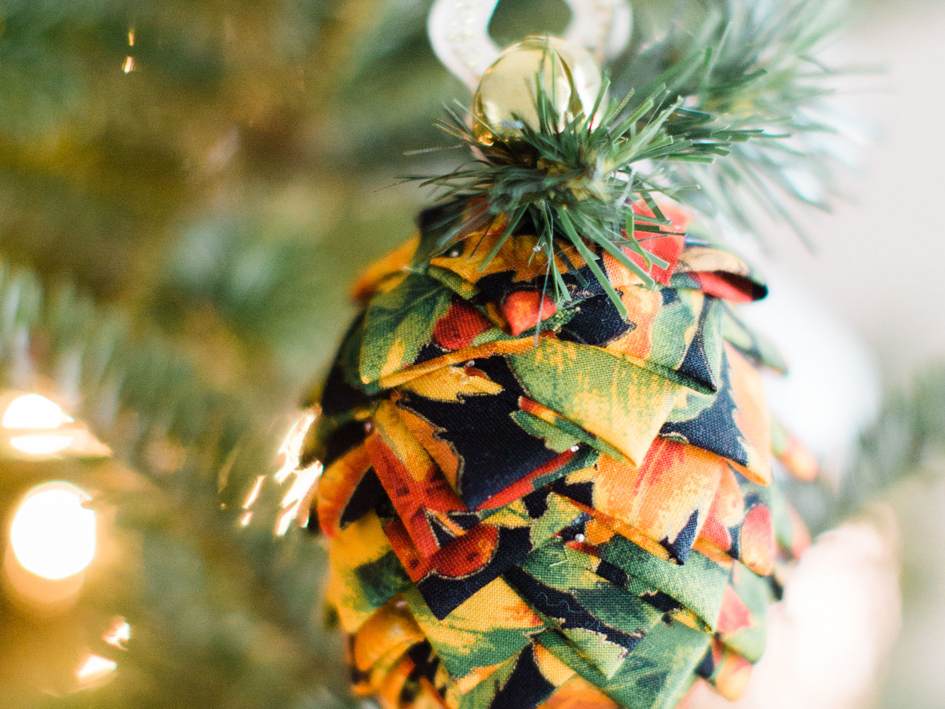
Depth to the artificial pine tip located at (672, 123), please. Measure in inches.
7.3 in
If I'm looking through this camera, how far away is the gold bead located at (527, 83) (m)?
0.186 m
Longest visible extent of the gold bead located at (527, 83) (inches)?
0.7 in
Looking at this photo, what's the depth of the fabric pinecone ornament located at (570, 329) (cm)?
18.3 cm
